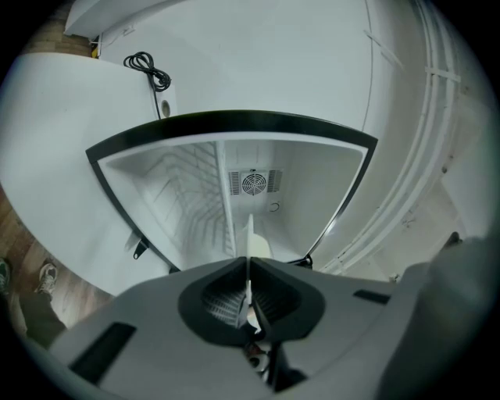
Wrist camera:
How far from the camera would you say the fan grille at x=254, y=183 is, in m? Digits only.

0.381

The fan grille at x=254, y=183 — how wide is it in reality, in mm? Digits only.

78

